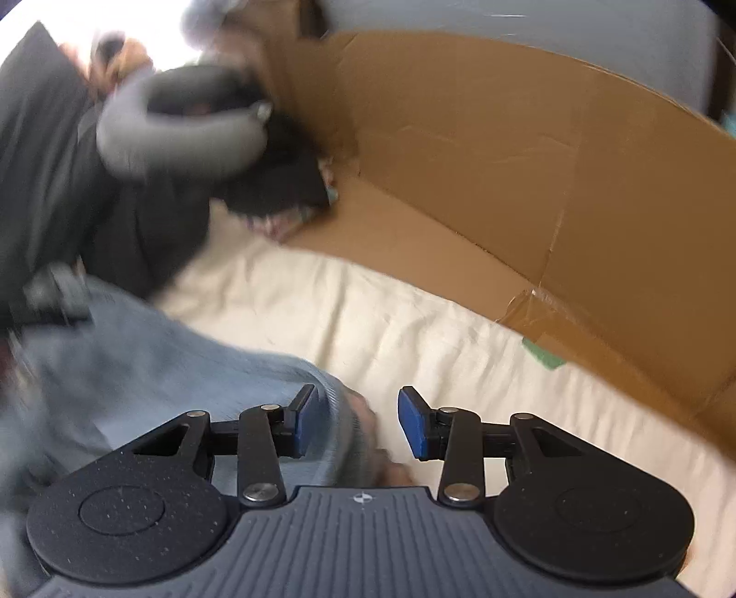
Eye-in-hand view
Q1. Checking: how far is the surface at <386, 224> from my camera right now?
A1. 39.0 cm.

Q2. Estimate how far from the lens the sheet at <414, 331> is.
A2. 27.3 cm.

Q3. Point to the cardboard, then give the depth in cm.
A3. <506, 161>, 25.4 cm

